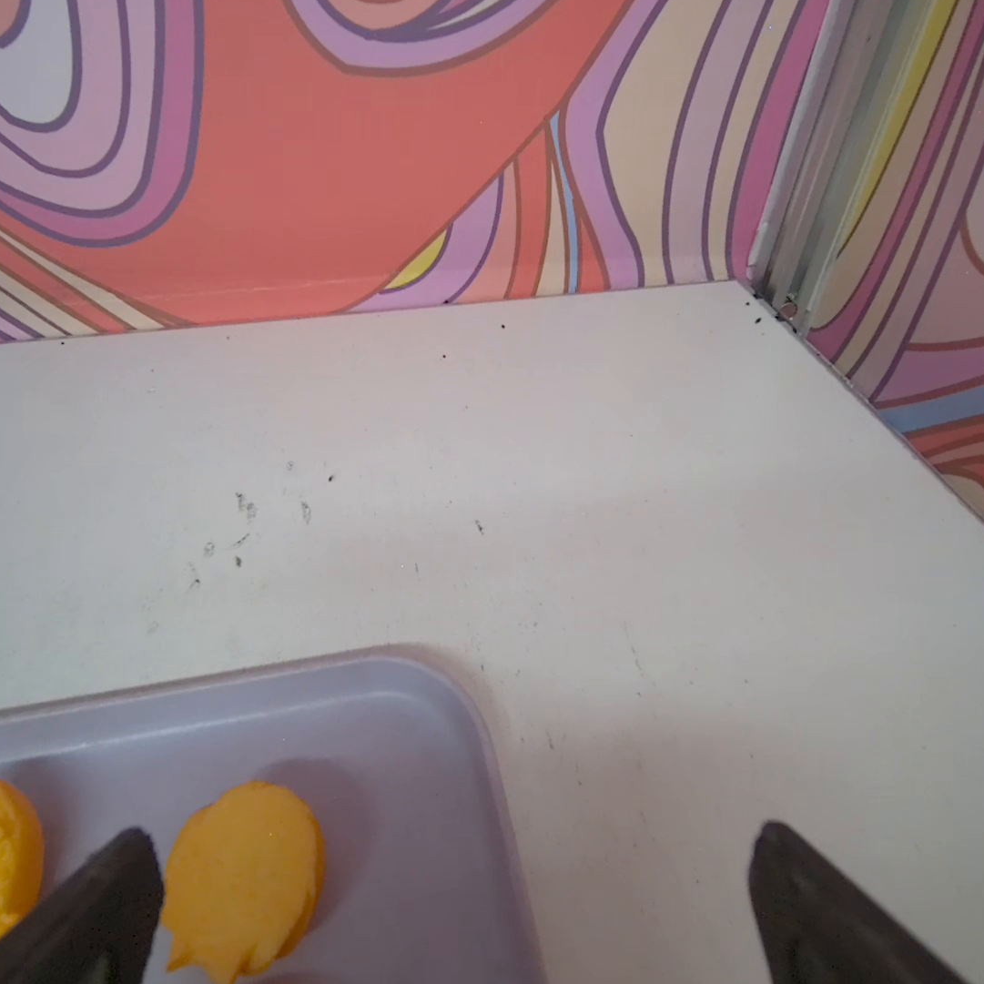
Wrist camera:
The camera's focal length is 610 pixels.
Distance from the end of the fingers to the tray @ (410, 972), please. Measure in centimetres. No need to be exact.
I estimate 8 centimeters.
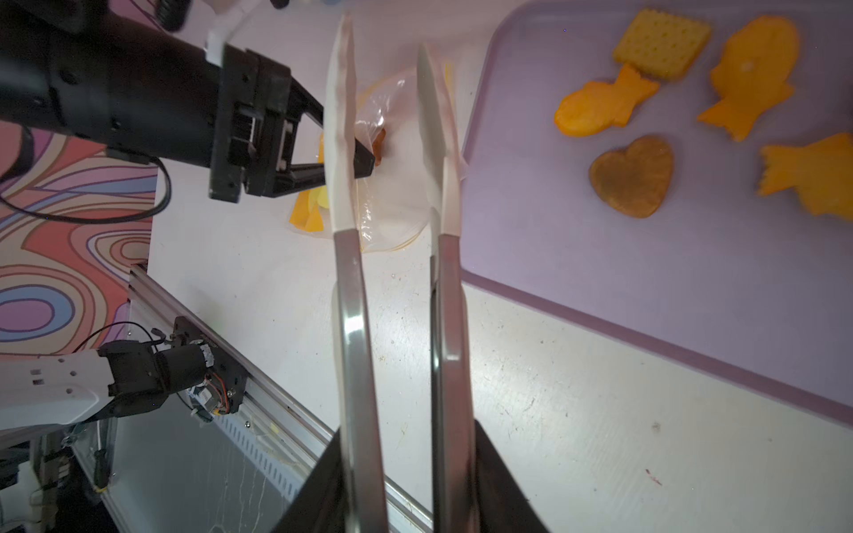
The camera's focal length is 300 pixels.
Distance from the end of the fingers to the brown heart, please. Measure in centimetres. No need to be exact.
I estimate 23 centimeters.
